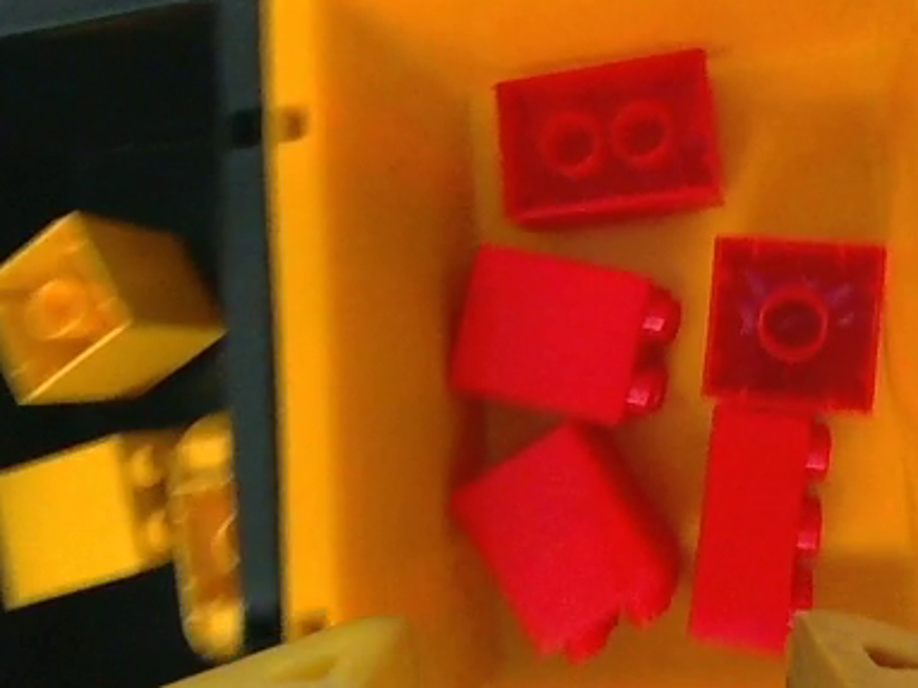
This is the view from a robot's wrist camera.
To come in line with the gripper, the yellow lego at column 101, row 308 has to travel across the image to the right.
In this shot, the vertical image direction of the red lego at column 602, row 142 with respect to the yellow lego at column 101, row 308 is up.
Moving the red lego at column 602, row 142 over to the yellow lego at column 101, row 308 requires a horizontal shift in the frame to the left.
